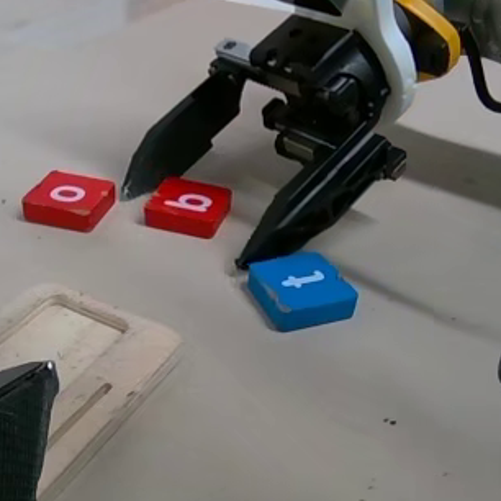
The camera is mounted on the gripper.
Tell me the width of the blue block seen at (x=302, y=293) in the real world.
3.2 centimetres
